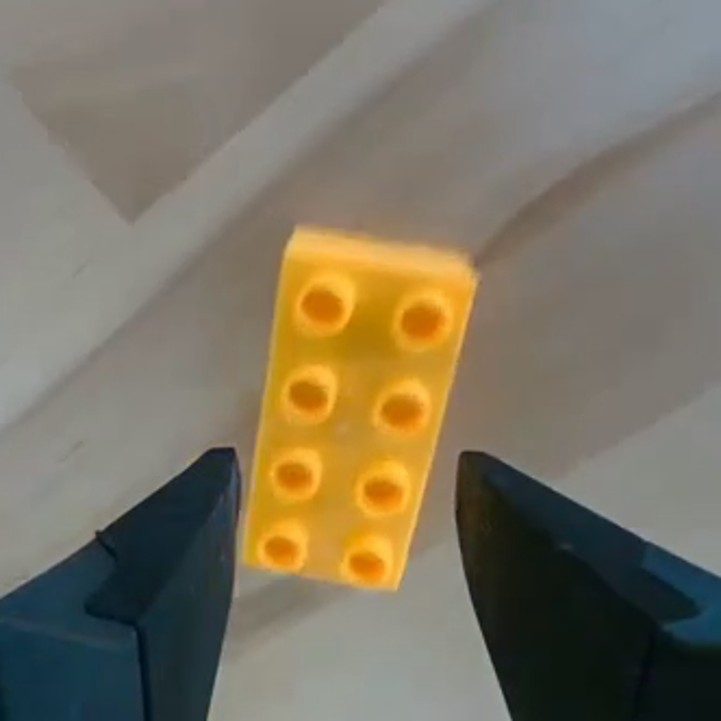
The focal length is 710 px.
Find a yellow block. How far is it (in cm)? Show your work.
Position in the image: (363, 413)
Edge pixels: (263, 395), (439, 424)
Size in the image = √((439 - 263)² + (424 - 395)²) = 178 px
Physical size ≈ 3.0 cm
Depth = focal length · physical size / size in the image = 710 · 3.0 / 178 = 12.0 cm
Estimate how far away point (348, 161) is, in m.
0.12
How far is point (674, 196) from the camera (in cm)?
12.1
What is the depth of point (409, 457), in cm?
12.2
